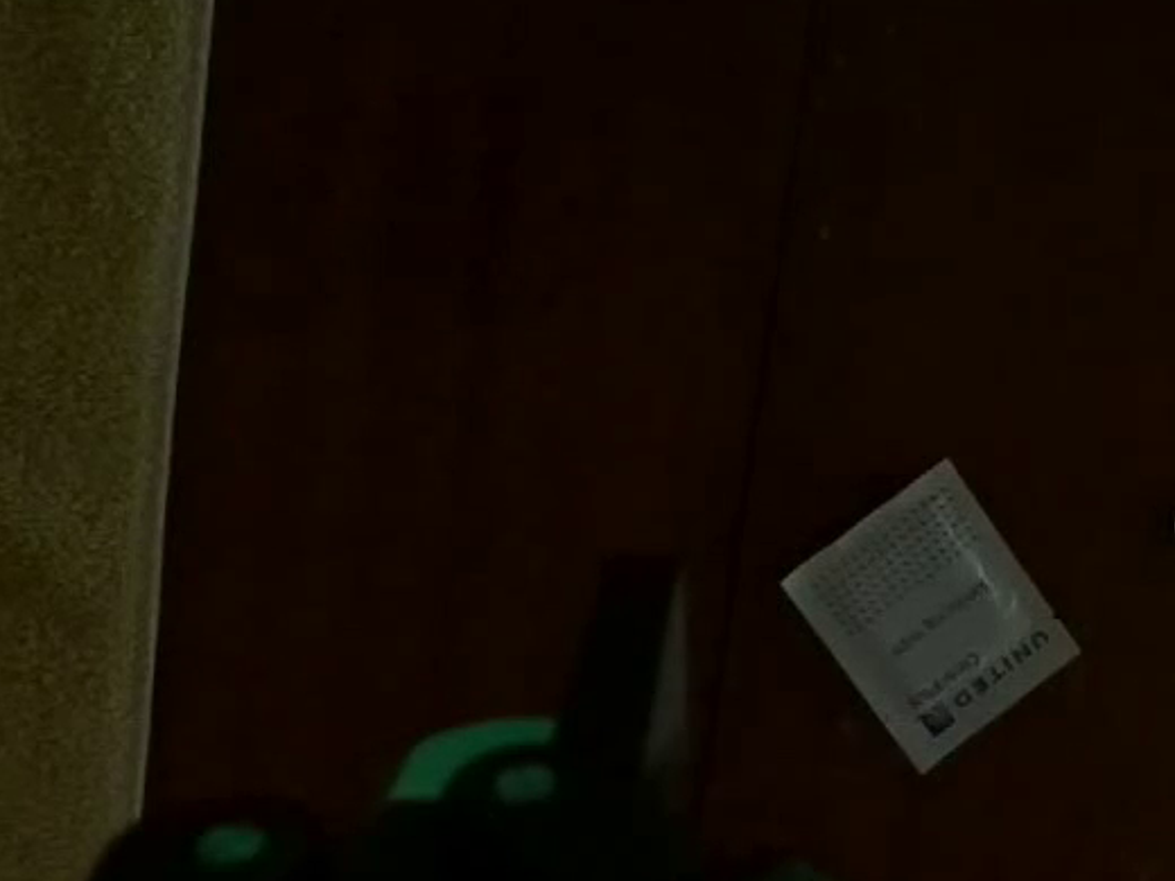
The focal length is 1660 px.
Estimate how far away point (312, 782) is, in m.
0.479
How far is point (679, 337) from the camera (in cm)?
48.2
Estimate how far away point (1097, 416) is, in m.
0.518
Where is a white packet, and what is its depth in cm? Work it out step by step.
Position in the image: (932, 613)
Endpoints: (849, 679), (1016, 556)
Span in pixels = √((1016 − 849)² + (679 − 556)²) = 207 px
Real span ≈ 6.5 cm
Depth = focal length × real span / span in pixels = 1660 × 6.5 / 207 = 52.1 cm
